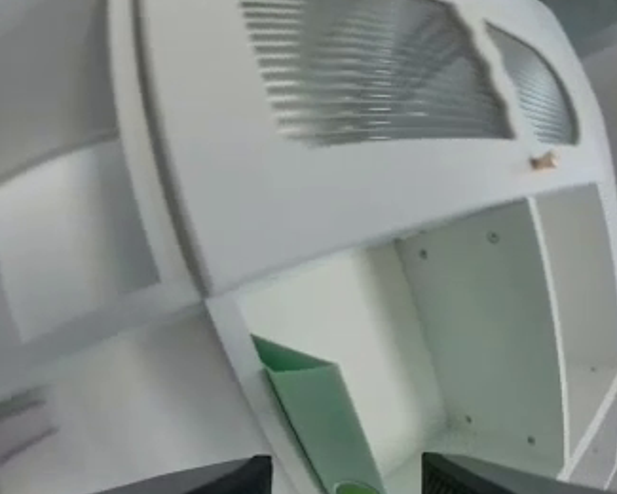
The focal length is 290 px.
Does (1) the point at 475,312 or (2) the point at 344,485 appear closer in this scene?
(2) the point at 344,485

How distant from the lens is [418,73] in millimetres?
225

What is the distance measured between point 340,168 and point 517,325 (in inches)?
12.16

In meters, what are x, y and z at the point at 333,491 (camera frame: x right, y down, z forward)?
(0.009, 0.134, 0.122)

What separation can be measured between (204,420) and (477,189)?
0.407m

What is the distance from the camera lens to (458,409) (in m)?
0.418

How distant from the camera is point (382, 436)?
40.0 cm

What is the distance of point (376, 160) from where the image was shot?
0.578 feet

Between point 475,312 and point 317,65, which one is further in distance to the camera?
point 475,312

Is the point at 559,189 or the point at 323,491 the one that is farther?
the point at 559,189

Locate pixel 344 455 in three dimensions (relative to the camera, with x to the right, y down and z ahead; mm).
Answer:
(15, 102, 116)

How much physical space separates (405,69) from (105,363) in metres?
0.440

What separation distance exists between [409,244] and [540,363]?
26.8 cm

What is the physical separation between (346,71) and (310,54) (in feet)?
0.089

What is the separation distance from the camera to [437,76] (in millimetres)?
233

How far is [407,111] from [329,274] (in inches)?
10.68

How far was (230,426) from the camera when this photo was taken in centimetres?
33.7

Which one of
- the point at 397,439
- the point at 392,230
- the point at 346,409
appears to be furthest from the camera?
the point at 397,439

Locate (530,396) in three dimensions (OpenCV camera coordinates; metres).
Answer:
(0.304, 0.193, 0.282)

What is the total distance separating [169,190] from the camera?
145 millimetres

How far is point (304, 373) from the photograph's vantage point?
12.2 cm

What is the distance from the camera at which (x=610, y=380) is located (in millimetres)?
328

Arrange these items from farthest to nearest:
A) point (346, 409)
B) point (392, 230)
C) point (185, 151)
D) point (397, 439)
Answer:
1. point (397, 439)
2. point (392, 230)
3. point (185, 151)
4. point (346, 409)
